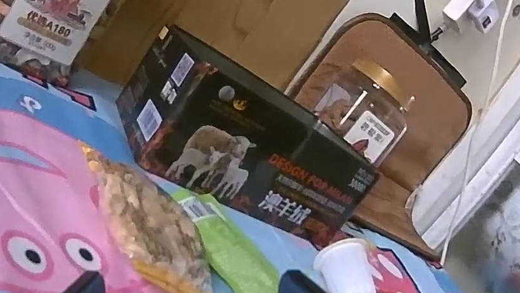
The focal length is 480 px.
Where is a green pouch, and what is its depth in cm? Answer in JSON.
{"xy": [231, 254], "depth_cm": 27.0}
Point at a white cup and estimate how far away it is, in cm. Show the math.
Pixel: (345, 268)
Edges: (320, 276), (371, 267)
Size in the image = √((371 − 320)² + (276 − 267)²) = 52 px
Actual size ≈ 3.7 cm
Distance = focal length × actual size / size in the image = 480 × 3.7 / 52 = 34.2 cm
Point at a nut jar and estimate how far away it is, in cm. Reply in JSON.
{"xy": [362, 104], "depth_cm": 50.9}
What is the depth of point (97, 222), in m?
0.229
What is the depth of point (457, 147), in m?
0.762
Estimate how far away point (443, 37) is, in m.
0.618
